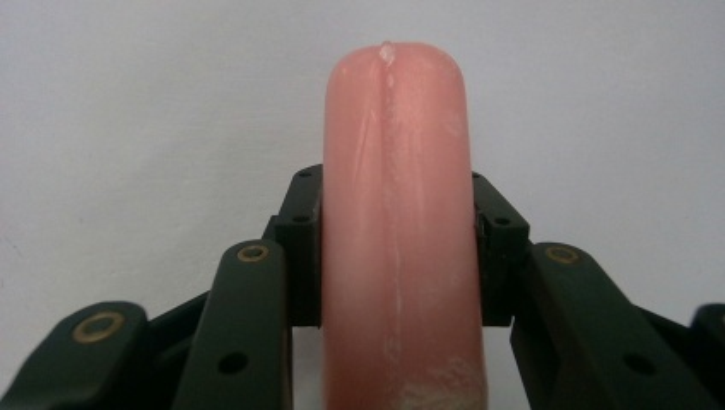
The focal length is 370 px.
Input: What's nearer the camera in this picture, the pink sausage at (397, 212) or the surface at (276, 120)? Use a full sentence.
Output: In this photo, of the pink sausage at (397, 212) and the surface at (276, 120), the one closer to the camera is the pink sausage at (397, 212).
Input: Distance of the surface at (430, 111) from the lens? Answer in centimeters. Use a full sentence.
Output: The range from the camera to the surface at (430, 111) is 7.9 centimeters.
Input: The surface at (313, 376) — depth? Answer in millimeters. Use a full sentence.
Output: From the viewpoint of this photo, the surface at (313, 376) is 104 millimeters away.
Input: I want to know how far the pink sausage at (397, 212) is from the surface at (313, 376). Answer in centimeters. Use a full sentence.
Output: A string stretched from the pink sausage at (397, 212) to the surface at (313, 376) would measure 5.9 centimeters.
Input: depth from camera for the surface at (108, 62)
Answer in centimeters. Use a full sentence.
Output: In this image, the depth of the surface at (108, 62) is roughly 12.8 centimeters.
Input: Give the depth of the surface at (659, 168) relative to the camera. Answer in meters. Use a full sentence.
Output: The surface at (659, 168) lies at roughly 0.131 meters from the camera.
